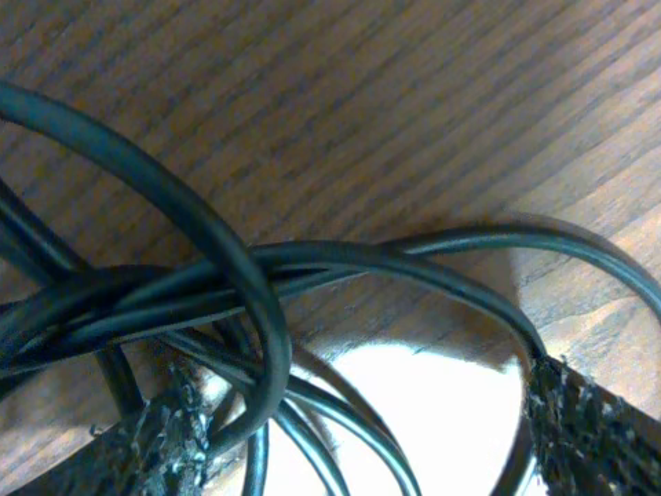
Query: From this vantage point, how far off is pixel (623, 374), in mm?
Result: 108 millimetres
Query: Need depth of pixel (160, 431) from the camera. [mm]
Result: 82 millimetres
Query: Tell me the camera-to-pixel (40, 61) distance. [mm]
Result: 75 millimetres
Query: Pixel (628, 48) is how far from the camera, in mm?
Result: 82 millimetres
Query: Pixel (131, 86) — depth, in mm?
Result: 77 millimetres
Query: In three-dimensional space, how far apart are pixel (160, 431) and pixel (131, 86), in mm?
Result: 61 millimetres
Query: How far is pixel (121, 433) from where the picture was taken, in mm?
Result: 72 millimetres
